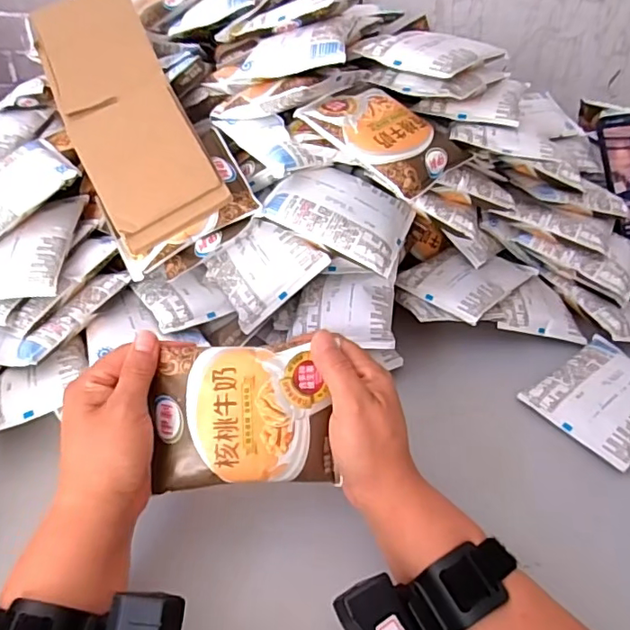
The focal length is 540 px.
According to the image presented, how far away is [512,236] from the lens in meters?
0.579

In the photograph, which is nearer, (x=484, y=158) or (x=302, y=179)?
(x=302, y=179)

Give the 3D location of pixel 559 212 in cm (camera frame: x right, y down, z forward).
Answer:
(25.1, -10.5, 55.3)

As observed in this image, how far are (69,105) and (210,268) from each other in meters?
0.200

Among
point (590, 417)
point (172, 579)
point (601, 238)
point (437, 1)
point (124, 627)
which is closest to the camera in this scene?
point (124, 627)

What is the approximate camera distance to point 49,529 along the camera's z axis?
11.87 inches

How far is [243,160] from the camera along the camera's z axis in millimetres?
506

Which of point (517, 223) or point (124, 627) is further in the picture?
point (517, 223)

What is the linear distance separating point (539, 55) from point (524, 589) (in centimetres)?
83.9

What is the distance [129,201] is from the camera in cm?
47.0

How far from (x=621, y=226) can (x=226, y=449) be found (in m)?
0.506

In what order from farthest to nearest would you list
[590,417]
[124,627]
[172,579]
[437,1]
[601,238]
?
1. [437,1]
2. [601,238]
3. [590,417]
4. [172,579]
5. [124,627]

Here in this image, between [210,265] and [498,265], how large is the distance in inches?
11.94

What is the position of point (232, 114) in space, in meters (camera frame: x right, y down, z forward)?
(-0.078, -0.190, 0.506)

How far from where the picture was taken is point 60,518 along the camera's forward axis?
0.304m

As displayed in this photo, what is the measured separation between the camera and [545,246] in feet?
1.853

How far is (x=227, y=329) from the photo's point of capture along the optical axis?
50.5cm

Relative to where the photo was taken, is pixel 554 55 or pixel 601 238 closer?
pixel 601 238

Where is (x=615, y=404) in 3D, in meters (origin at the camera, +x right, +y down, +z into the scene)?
(0.265, 0.079, 0.478)

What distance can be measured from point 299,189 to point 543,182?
262mm

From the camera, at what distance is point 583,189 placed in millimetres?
553

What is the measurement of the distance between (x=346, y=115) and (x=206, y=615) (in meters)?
0.388

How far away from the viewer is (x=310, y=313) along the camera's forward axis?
49.9cm
